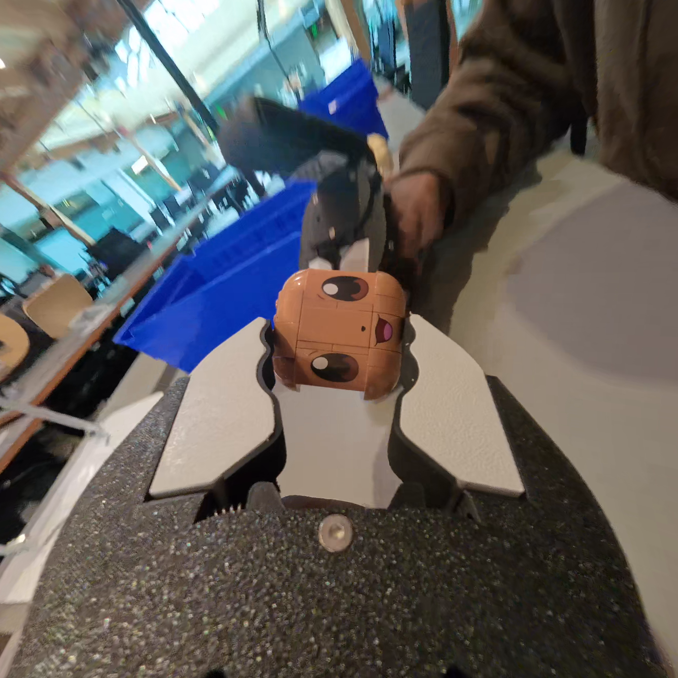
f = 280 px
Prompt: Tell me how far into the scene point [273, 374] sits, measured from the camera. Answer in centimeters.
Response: 10.6 cm

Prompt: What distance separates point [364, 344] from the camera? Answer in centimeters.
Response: 12.5 cm

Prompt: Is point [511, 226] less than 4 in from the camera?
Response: no

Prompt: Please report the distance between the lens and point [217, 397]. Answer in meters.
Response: 0.082 m

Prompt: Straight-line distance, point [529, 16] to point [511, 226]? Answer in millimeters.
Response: 172 mm

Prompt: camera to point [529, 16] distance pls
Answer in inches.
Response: 9.6 in

